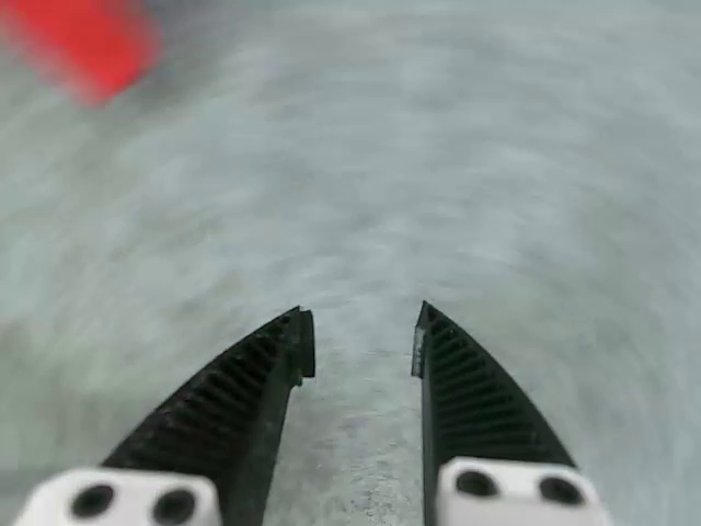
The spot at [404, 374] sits 23.8 cm from the camera.
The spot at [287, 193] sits 19.7 cm from the camera.
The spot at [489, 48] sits 17.6 cm from the camera.
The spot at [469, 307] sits 22.3 cm from the camera.
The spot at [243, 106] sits 18.1 cm from the camera.
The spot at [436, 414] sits 9.5 cm from the camera.
